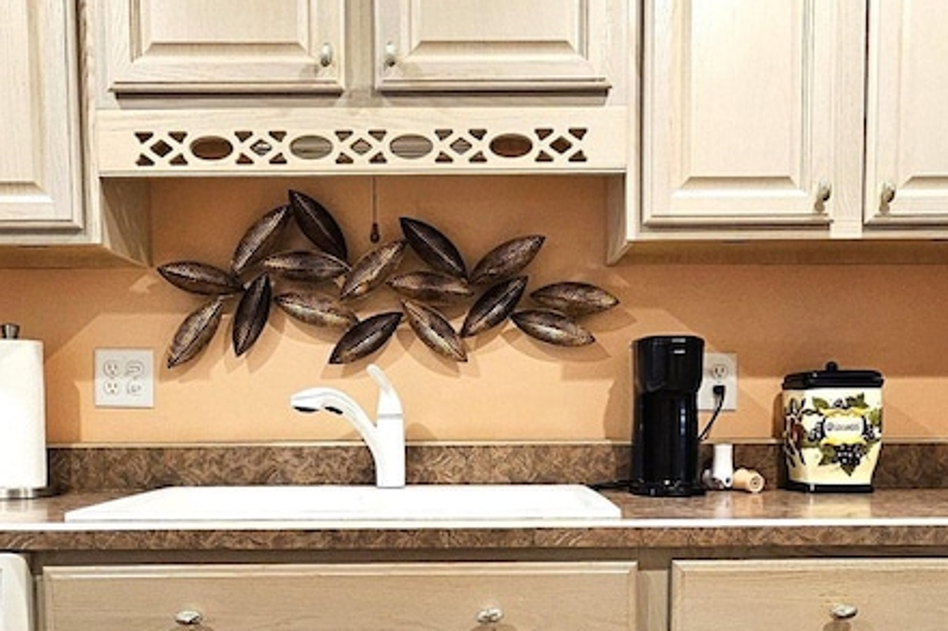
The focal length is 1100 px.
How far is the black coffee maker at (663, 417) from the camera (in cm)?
201.4
